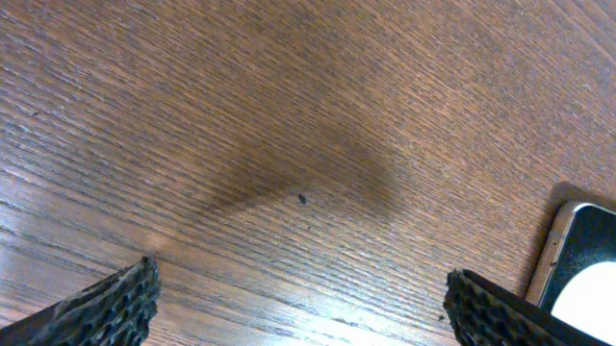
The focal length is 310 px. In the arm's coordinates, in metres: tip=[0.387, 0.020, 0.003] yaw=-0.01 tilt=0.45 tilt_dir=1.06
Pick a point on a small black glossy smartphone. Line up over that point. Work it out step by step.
Small black glossy smartphone: pixel (580, 244)
Spot straight below the gripper: (295, 266)
Gap right in the picture: about 0.122 m
Gap up in the picture: about 0.003 m
Picture right, in the arm's axes = (cos(yaw), sin(yaw)) = (cos(-0.01), sin(-0.01)) = (1.000, -0.010)
Picture up, in the arm's axes = (-sin(yaw), cos(yaw)) = (0.010, 1.000)
Move = gap right * picture right + gap up * picture up = 0.122 * (1.000, -0.010) + 0.003 * (0.010, 1.000) = (0.122, 0.002) m
Target = tip + move = (0.387, 0.020) + (0.122, 0.002) = (0.509, 0.022) m
Length of the move = sqrt(0.122^2 + 0.002^2) = 0.122 m
Already lined up (within 0.02 m)? 0.122 >= 0.02, so no
